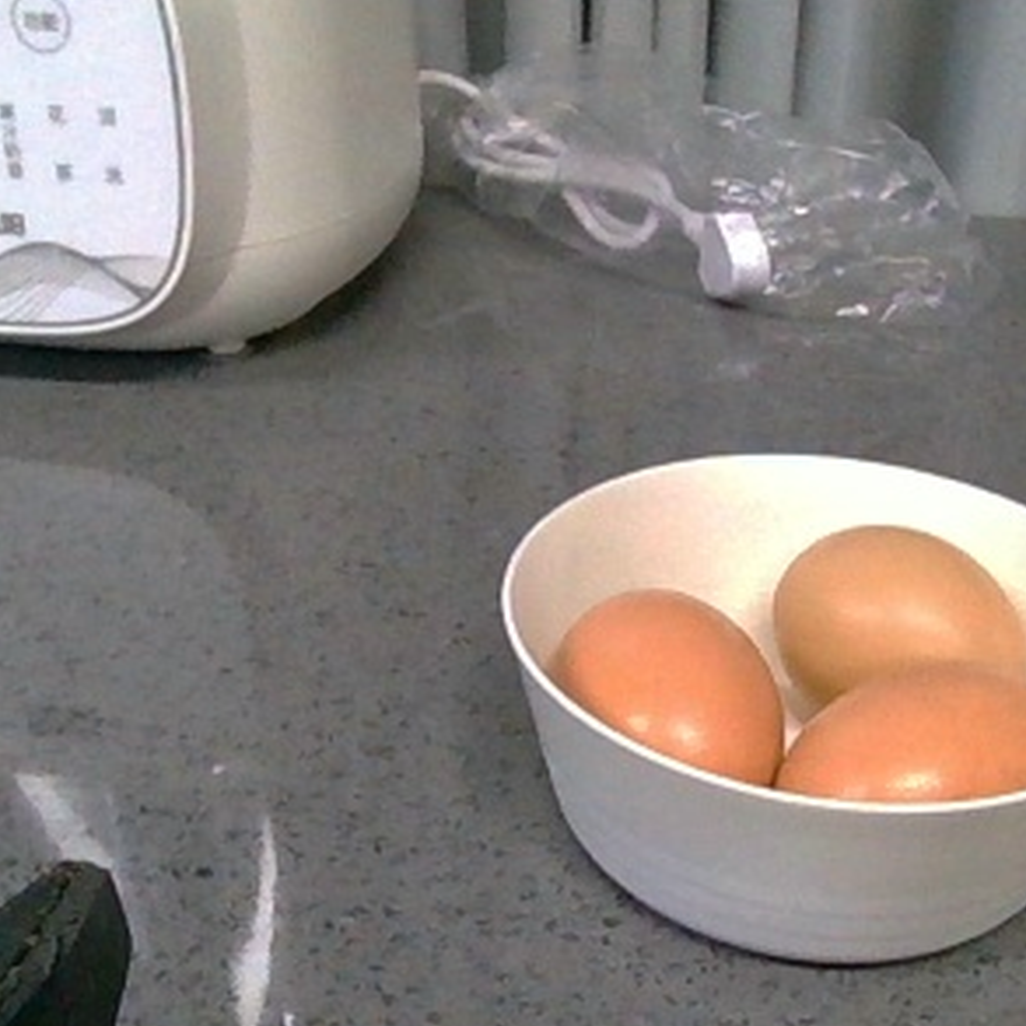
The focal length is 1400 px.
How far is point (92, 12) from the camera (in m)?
0.375
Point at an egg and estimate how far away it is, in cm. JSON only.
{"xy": [656, 663], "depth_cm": 24.7}
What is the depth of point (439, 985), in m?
0.232
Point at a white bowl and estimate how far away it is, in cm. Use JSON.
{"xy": [772, 873], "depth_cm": 21.6}
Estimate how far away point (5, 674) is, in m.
0.308
